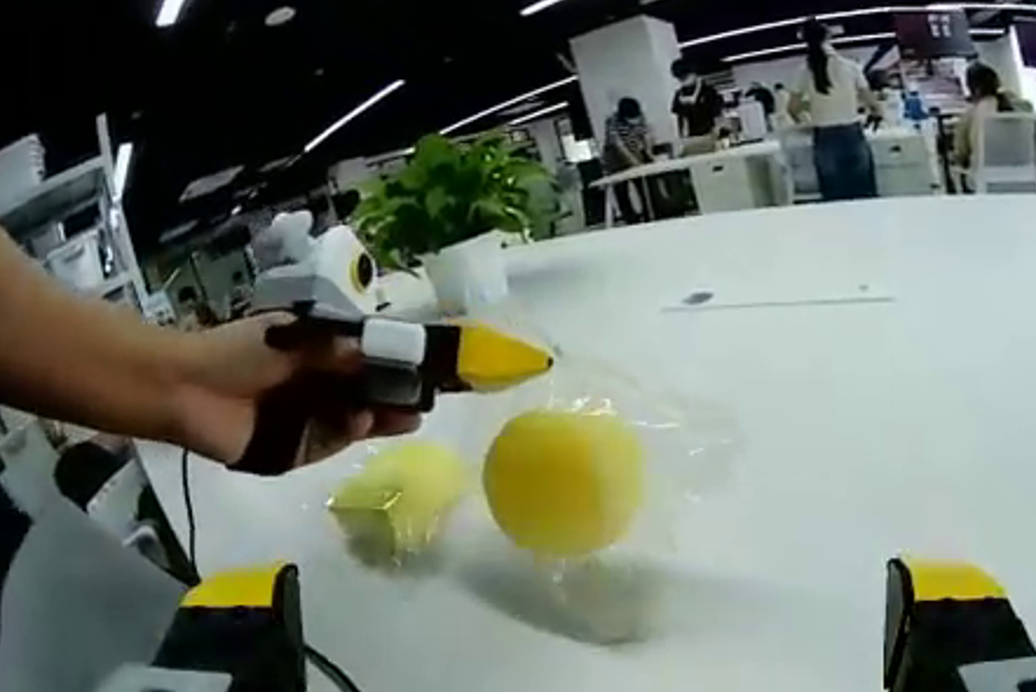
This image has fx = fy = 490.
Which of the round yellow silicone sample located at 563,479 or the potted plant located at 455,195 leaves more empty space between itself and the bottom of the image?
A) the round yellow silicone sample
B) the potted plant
B) the potted plant
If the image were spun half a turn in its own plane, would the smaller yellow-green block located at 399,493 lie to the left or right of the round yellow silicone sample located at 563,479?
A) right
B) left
A) right
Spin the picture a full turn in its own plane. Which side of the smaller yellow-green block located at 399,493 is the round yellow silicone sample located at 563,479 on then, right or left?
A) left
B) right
B) right
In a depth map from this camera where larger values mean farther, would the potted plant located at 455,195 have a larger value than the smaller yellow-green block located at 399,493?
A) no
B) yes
B) yes
